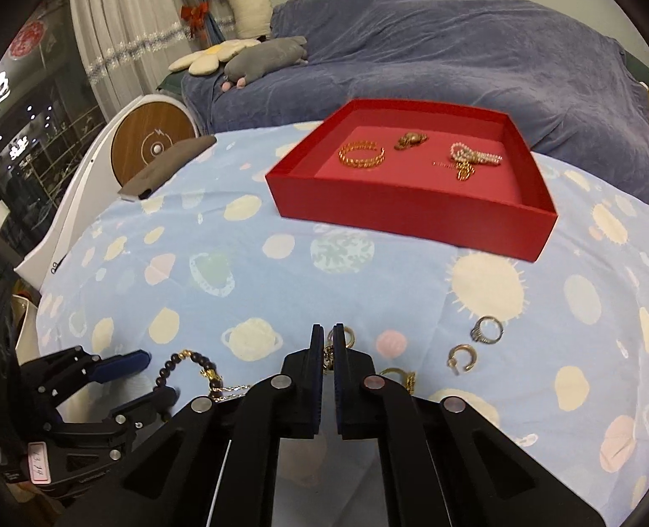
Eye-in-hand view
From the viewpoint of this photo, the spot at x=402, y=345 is 5.9 inches away.
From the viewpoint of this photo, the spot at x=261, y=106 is 33.9 inches away.
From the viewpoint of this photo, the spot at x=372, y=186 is 7.0 inches away.
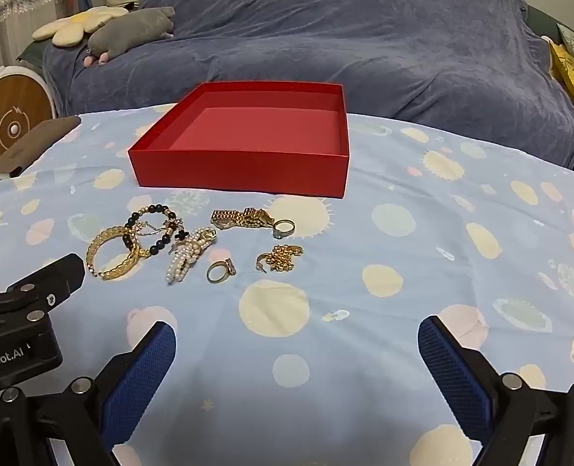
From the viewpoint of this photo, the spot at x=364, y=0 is 36.9 inches away.
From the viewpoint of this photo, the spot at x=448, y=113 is 30.2 inches away.
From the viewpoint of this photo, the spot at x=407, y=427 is 5.8 inches away.
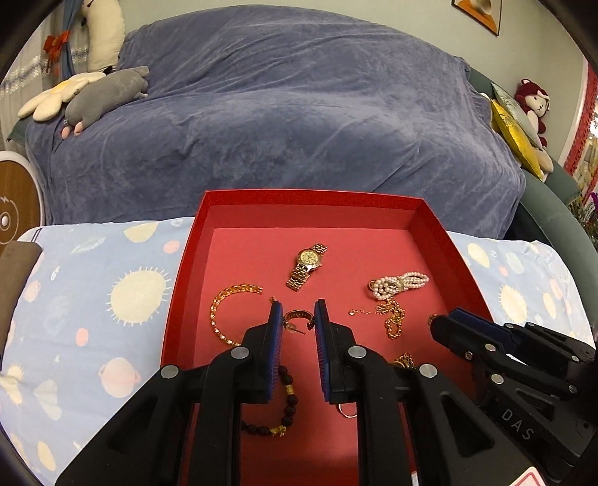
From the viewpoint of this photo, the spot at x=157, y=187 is 23.9 inches away.
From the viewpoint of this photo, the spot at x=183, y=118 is 21.0 inches away.
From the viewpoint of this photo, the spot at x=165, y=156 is 21.7 inches away.
